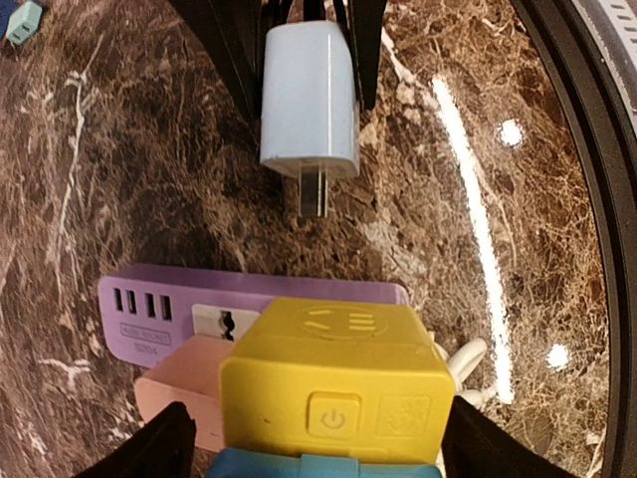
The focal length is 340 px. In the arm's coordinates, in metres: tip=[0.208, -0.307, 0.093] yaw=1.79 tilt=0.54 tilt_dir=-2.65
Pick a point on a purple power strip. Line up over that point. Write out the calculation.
Purple power strip: at (146, 301)
Going straight down, the gripper lands at: (318, 421)
Error right in the picture ≈ -0.090 m
Error up in the picture ≈ 0.031 m
Picture right, in the arm's axes = (cos(yaw), sin(yaw)) = (cos(1.79), sin(1.79)) = (-0.217, 0.976)
Picture up, in the arm's axes = (-sin(yaw), cos(yaw)) = (-0.976, -0.217)
Move = error right × picture right + error up × picture up = -0.090 × (-0.217, 0.976) + 0.031 × (-0.976, -0.217) = (-0.011, -0.095) m
Goal = tip + move = (0.208, -0.307) + (-0.011, -0.095) = (0.197, -0.402) m
Distance to move = √((-0.011)² + (-0.095)²) = 0.096 m
Already lined up (within 0.02 m)? 0.096 ≥ 0.02, so no
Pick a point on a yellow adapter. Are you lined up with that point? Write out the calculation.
Yellow adapter: at (332, 378)
Going straight down, the gripper lands at: (318, 421)
Error right in the picture ≈ 0.007 m
Error up in the picture ≈ 0.020 m
Picture right, in the arm's axes = (cos(yaw), sin(yaw)) = (cos(1.79), sin(1.79)) = (-0.217, 0.976)
Picture up, in the arm's axes = (-sin(yaw), cos(yaw)) = (-0.976, -0.217)
Move = error right × picture right + error up × picture up = 0.007 × (-0.217, 0.976) + 0.020 × (-0.976, -0.217) = (-0.021, 0.002) m
Goal = tip + move = (0.208, -0.307) + (-0.021, 0.002) = (0.187, -0.305) m
Distance to move = √((-0.021)² + 0.002²) = 0.021 m
Lined up (within 0.02 m)? 0.021 ≥ 0.02, so no
